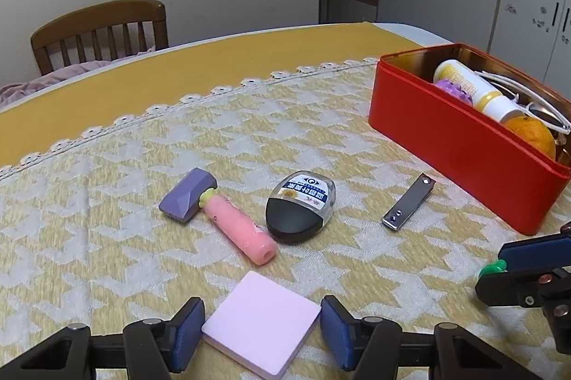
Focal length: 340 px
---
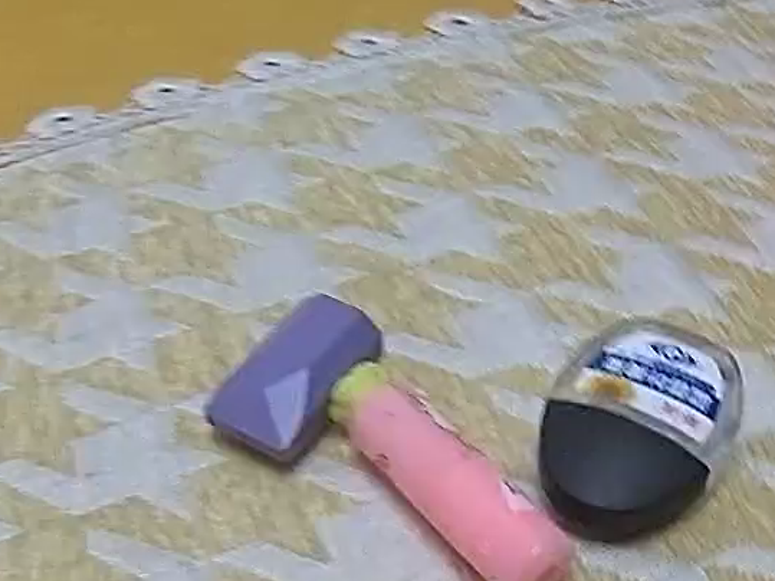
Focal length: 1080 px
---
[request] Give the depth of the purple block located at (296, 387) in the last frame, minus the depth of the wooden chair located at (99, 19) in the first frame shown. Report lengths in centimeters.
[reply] -57 centimetres
